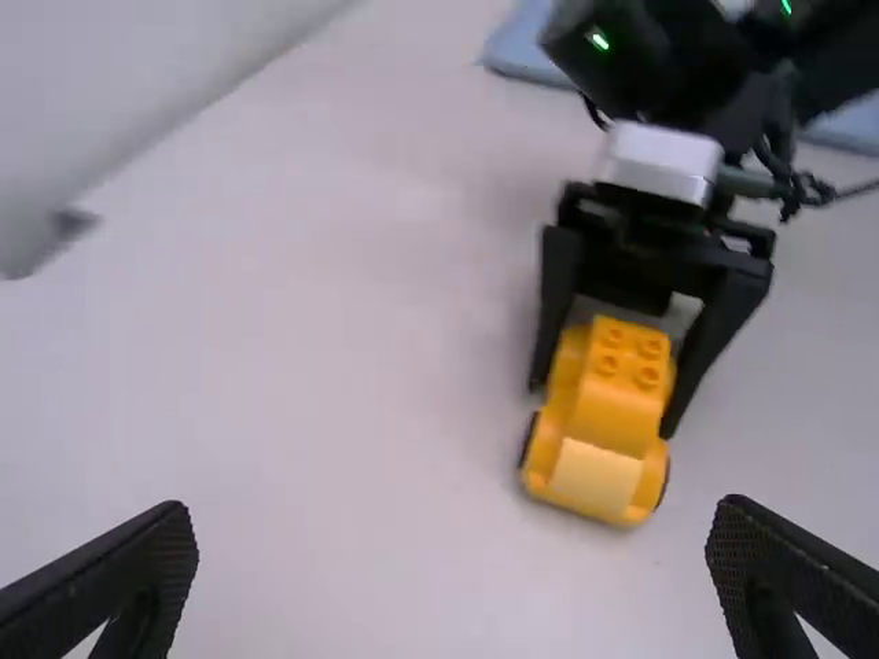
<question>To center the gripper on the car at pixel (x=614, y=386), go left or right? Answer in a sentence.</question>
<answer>From the hand's current position, the car at pixel (x=614, y=386) is to the right.</answer>
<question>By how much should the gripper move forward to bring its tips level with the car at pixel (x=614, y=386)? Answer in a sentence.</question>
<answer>In the pointing direction, the distance still to close between the jaws and the car at pixel (x=614, y=386) is 11.7cm.</answer>
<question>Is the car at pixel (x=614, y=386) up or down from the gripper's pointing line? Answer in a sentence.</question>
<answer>For pointing at the car at pixel (x=614, y=386), the required vertical shift in the tool frame is down.</answer>
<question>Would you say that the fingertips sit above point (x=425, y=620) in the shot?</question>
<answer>Yes.</answer>
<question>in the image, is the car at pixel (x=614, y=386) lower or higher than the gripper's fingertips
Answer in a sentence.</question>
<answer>The car at pixel (x=614, y=386) is higher in the image.</answer>
